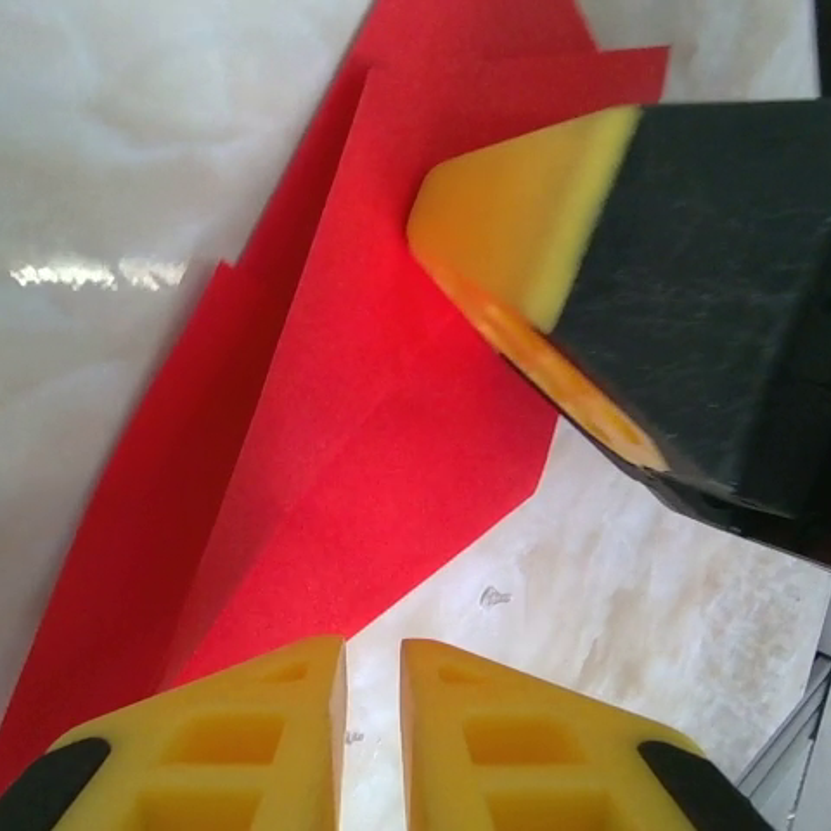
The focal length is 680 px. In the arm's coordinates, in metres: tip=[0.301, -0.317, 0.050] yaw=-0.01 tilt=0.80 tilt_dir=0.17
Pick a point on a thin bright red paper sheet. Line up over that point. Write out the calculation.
Thin bright red paper sheet: pixel (132, 606)
Where the gripper would land: (233, 574)
Gap right in the image: about -0.018 m
Gap up in the image: about 0.002 m
Image right, in the arm's axes = (cos(yaw), sin(yaw)) = (cos(-0.01), sin(-0.01)) = (1.000, -0.010)
Image up, in the arm's axes = (-sin(yaw), cos(yaw)) = (0.010, 1.000)
Move = gap right * image right + gap up * image up = -0.018 * (1.000, -0.010) + 0.002 * (0.010, 1.000) = (-0.018, 0.002) m
Goal = tip + move = (0.301, -0.317) + (-0.018, 0.002) = (0.283, -0.315) m
Length of the move = sqrt((-0.018)^2 + 0.002^2) = 0.018 m
Lined up already (within 0.02 m)? 0.018 < 0.02, so yes
